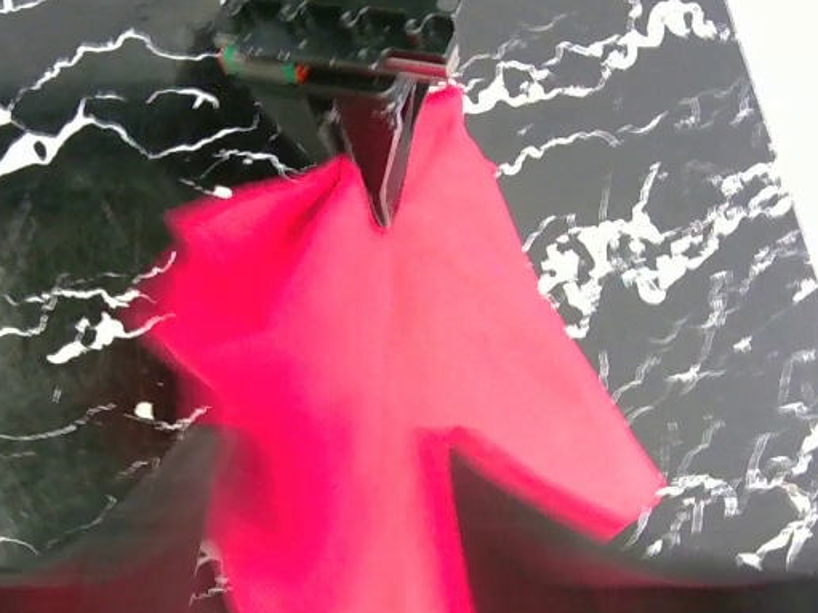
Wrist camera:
What distance separates the red cloth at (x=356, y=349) from the camera? In m, please. A rough figure will do.
That's 0.24m.

what's the side-to-side gap from the fingers to the red cloth
In m, please. A rough figure will do.
0.01m right.

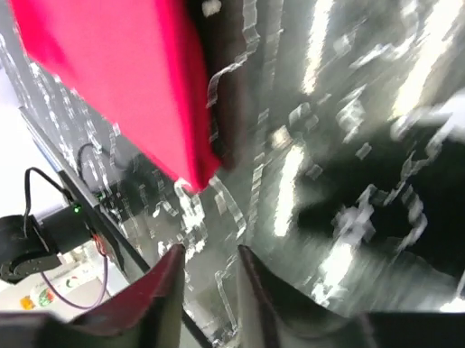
What distance separates the red cloth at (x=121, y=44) from the camera? In m, please. A rough figure will do.
That's 0.15m.

what's the side-to-side gap from the fingers to the red cloth
In m, please. A rough figure will do.
0.04m left.

